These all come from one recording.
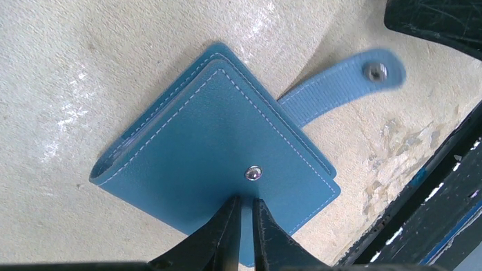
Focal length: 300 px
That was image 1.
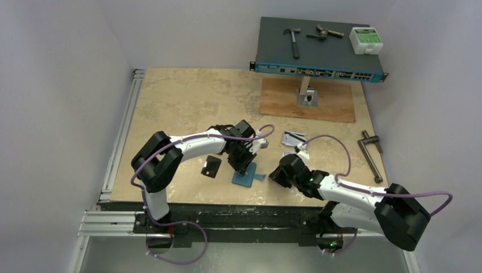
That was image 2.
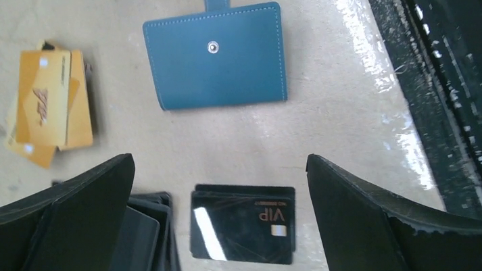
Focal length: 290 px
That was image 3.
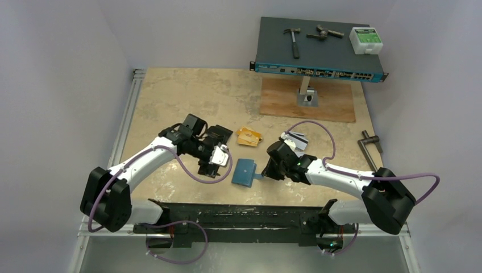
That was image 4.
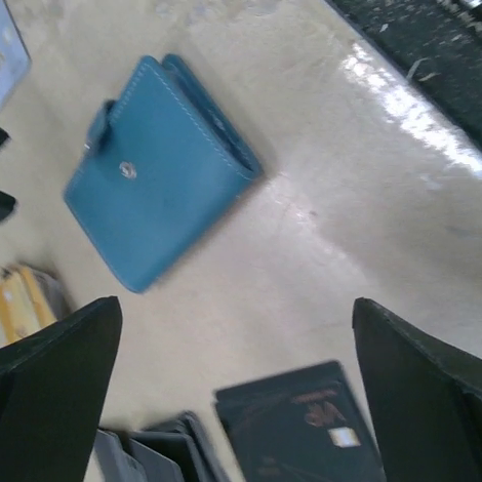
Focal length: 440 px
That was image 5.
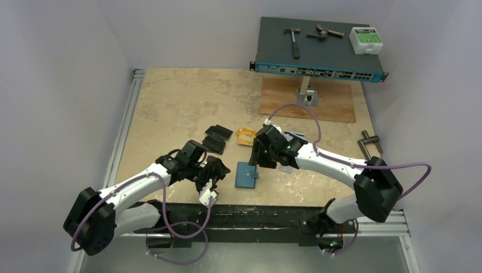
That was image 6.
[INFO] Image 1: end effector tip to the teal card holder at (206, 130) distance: 4.6 centimetres
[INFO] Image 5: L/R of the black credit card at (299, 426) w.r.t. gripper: Right
